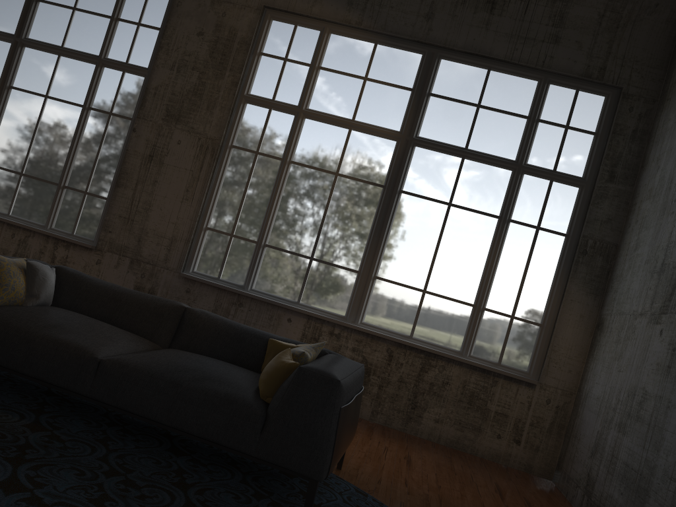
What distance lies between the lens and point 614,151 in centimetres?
642

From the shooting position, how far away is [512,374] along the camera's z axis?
20.7ft

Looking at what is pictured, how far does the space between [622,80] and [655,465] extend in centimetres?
431

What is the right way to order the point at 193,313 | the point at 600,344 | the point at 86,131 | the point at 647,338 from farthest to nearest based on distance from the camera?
the point at 86,131, the point at 600,344, the point at 647,338, the point at 193,313

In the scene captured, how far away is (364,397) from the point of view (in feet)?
21.6

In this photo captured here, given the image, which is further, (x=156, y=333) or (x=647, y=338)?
(x=647, y=338)

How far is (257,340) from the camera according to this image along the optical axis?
4.25 m

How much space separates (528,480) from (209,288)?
4067 millimetres

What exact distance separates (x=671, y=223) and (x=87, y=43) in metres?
6.96

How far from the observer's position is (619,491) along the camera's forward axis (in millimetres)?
4533

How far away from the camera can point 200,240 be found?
23.0 feet

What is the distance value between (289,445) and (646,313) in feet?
11.4

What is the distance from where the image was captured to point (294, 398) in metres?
3.24

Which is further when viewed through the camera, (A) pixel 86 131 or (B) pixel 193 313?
(A) pixel 86 131

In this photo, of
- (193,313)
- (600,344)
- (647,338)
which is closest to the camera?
(193,313)

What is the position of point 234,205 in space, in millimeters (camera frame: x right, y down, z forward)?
(-1238, -800, 7011)

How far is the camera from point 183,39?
7177 mm

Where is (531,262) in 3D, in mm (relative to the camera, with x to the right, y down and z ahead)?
(2150, -111, 6516)

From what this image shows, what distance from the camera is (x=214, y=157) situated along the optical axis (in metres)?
7.01

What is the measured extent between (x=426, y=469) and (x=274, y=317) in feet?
8.28

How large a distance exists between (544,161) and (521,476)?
3422mm

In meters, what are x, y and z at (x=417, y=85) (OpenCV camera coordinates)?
(0.92, -2.17, 6.79)

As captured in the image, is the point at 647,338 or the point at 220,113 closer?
the point at 647,338
